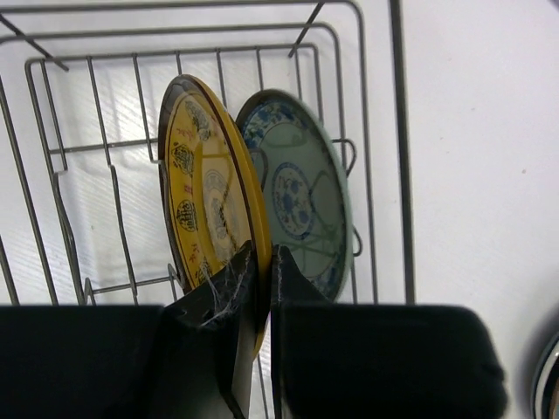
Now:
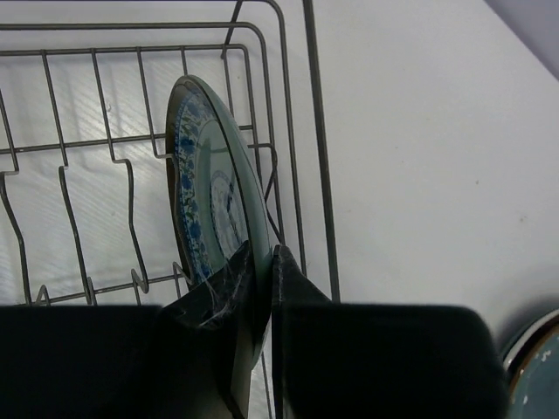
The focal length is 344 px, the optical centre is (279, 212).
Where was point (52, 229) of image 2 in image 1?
[97, 224]
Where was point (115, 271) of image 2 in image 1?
[154, 264]
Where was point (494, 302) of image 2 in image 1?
[528, 300]
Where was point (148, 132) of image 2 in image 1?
hidden
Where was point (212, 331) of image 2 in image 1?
on the gripper
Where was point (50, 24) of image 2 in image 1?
[95, 32]
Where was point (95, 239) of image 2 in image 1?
[136, 234]
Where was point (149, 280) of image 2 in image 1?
hidden
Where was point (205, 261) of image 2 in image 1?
hidden
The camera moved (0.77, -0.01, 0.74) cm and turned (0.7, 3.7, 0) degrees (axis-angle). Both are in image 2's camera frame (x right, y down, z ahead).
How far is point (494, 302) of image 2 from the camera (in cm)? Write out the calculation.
In image 1: (528, 300)
Lens distortion: small
Corrected for the turn = (528, 300) rotated by (-0.7, -3.7, 0) degrees = (496, 301)
Parallax in x = 496 - 494 = 2 px, too small to triangulate
Depth by eye ≈ 39.4 cm
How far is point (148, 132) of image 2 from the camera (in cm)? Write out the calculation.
In image 1: hidden, so can't triangulate
Depth by eye ≈ 26.9 cm
